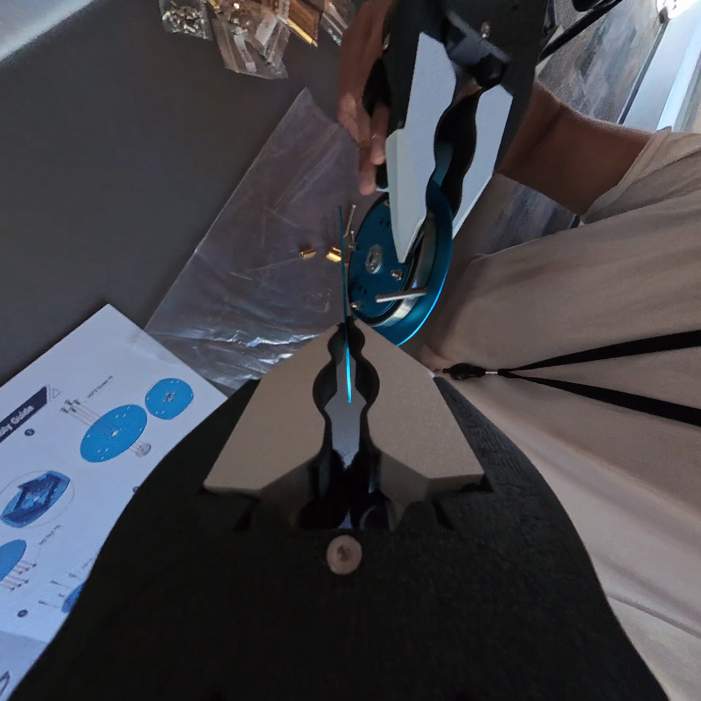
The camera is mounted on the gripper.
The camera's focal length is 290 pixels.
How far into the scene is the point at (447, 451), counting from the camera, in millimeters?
~72 mm.

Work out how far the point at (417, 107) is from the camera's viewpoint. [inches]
~5.7 in.

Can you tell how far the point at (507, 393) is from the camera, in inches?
~13.9 in.

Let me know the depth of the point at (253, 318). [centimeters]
~29.3 cm.

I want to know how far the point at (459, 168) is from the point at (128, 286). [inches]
~10.2 in.

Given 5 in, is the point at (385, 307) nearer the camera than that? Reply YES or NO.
NO.

